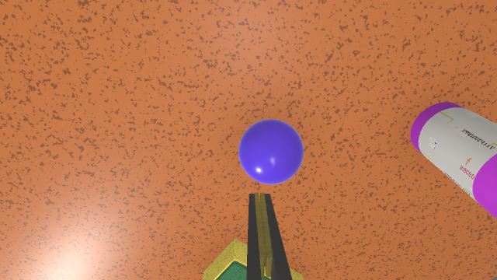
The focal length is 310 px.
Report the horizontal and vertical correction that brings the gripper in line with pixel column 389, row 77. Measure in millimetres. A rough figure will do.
124 to the right / 24 up
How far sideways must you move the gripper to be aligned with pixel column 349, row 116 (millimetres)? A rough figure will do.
94 to the right
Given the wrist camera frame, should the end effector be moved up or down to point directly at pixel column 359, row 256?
down
